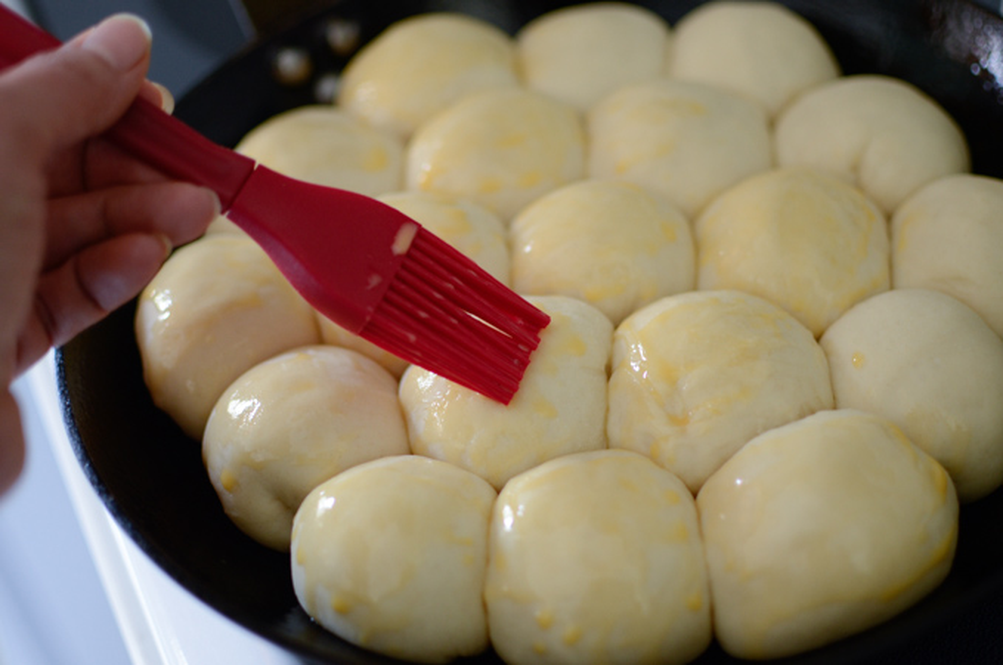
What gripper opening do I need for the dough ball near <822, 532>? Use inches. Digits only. 2.3
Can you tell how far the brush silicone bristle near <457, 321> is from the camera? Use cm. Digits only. 29.5
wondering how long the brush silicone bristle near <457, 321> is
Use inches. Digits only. 1.5
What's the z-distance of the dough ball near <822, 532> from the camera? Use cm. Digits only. 27.2
